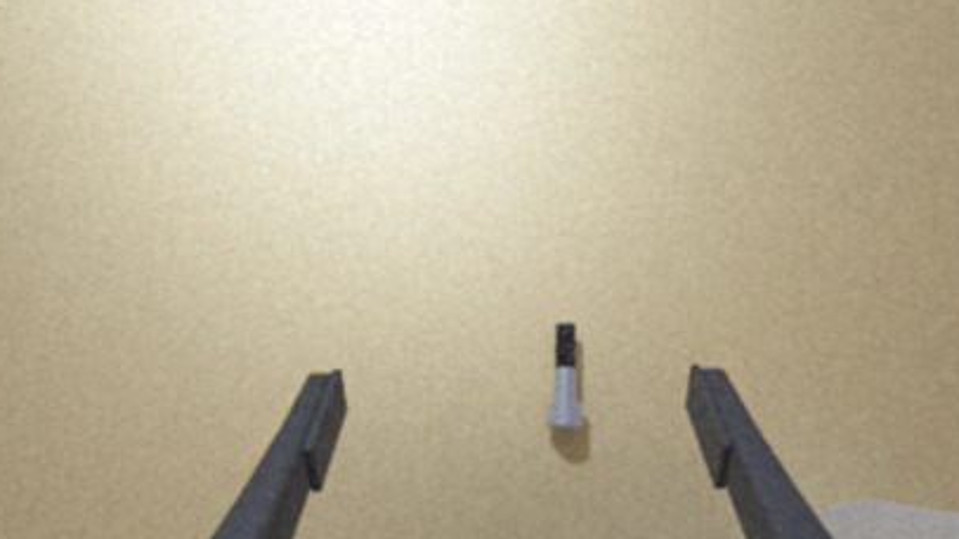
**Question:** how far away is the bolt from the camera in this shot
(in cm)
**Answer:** It's about 16.8 cm away.

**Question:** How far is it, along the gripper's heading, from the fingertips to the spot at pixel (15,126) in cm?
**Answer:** 7.9 cm along the approach axis.

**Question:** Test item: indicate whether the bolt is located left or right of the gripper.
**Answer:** Confirmed: right.

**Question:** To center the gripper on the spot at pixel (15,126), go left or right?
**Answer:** The answer is left.

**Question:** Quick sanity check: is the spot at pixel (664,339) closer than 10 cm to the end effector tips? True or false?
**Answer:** True

